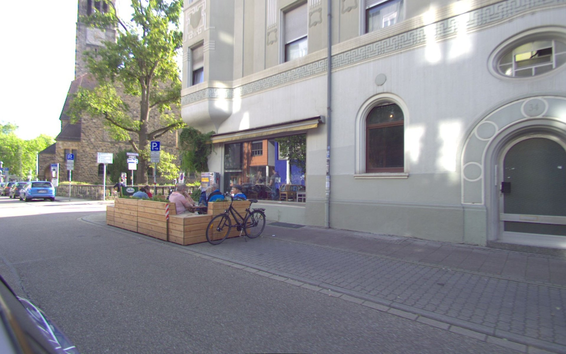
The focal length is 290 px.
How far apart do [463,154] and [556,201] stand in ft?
5.96

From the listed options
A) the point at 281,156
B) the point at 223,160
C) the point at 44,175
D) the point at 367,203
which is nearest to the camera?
the point at 367,203

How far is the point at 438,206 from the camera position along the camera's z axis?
6.85 m

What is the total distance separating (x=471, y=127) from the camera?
21.3ft

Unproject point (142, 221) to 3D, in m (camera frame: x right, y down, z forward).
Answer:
(-3.71, 1.19, 8.00)

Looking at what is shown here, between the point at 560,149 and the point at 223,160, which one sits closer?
the point at 560,149

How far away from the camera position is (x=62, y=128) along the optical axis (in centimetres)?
4447

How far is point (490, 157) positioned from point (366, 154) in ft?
9.55

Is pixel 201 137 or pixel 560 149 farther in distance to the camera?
pixel 201 137

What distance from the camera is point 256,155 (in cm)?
1721

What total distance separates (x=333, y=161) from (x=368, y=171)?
1042mm

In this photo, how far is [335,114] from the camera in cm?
881

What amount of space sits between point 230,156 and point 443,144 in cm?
825

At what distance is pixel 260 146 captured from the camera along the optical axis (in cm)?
1739

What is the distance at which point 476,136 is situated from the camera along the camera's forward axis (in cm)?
644

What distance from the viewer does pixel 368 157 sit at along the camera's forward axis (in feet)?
27.7

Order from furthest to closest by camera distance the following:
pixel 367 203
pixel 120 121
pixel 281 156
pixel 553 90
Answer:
pixel 120 121 → pixel 281 156 → pixel 367 203 → pixel 553 90

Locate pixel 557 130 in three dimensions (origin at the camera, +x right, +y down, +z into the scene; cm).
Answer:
(550, -88, 581)

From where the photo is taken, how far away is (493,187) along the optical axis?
6.26 metres

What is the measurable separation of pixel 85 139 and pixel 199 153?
33.1m

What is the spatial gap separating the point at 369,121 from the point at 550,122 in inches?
153

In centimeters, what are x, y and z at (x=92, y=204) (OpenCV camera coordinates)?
(-1263, 189, 1990)

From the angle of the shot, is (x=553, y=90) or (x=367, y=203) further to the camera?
(x=367, y=203)
